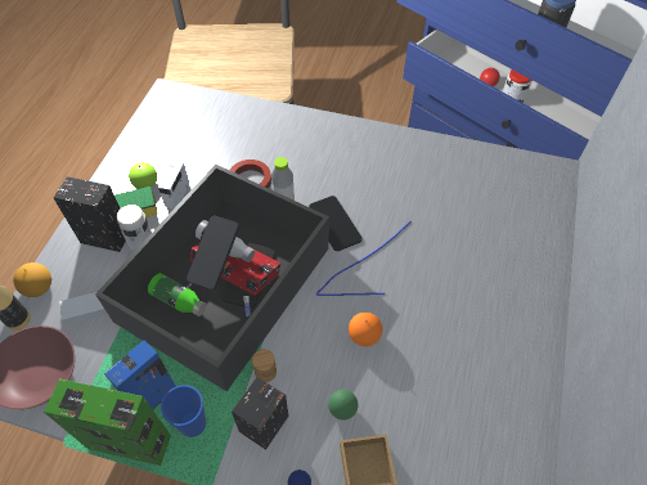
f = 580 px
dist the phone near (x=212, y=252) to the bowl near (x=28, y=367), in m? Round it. About 0.4m
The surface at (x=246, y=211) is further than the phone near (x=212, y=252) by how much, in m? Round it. About 0.2m
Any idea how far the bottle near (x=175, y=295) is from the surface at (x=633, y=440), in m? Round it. About 0.8m
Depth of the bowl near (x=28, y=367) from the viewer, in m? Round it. About 1.2m
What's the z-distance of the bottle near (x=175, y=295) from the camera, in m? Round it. About 1.2m
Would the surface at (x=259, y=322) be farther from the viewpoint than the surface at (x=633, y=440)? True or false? True
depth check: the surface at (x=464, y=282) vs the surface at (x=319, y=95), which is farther The surface at (x=319, y=95)
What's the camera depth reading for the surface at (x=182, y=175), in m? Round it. About 1.4m
